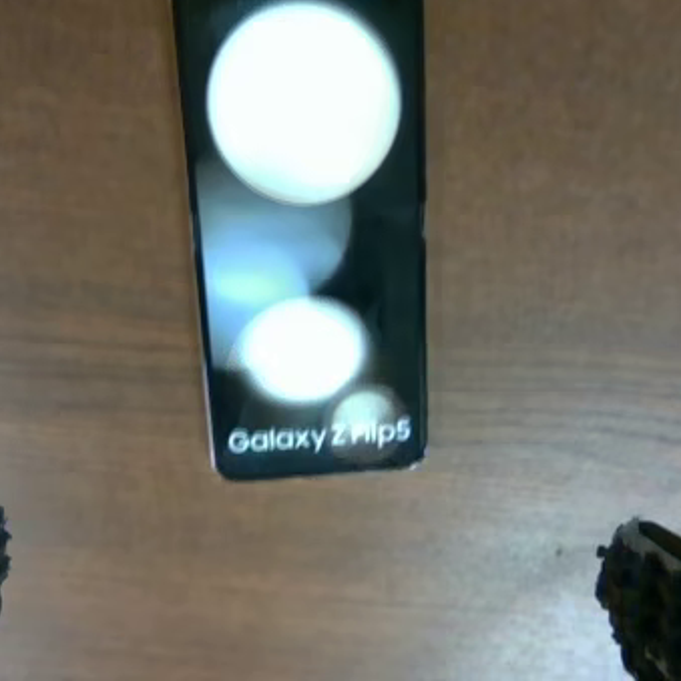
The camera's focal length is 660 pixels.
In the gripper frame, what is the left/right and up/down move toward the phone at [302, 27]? left by 0.2 in, up by 2.6 in
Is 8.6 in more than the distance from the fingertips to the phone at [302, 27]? yes
